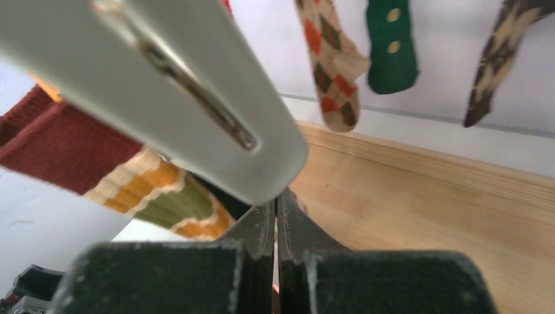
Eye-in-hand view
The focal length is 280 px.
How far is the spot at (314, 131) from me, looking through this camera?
Approximately 56.8 centimetres.
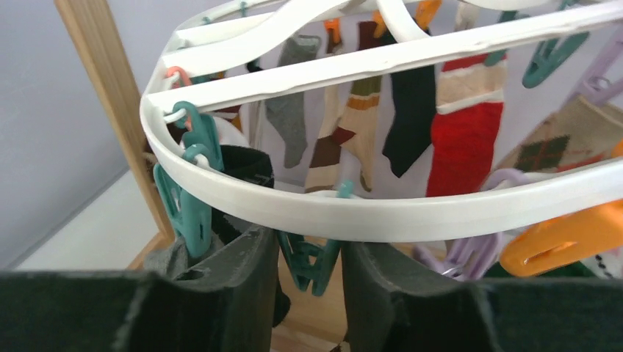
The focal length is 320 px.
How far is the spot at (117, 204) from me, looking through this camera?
Approximately 67.2 centimetres.
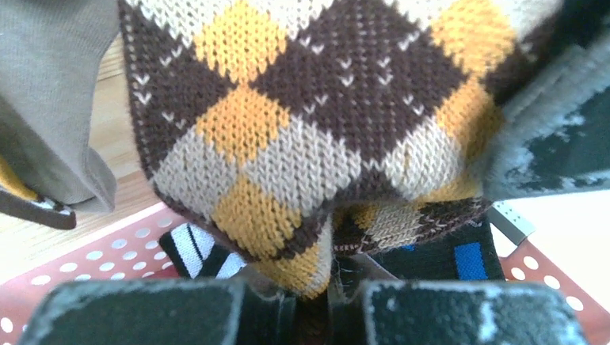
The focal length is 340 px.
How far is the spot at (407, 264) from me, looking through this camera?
Approximately 21.9 centimetres.
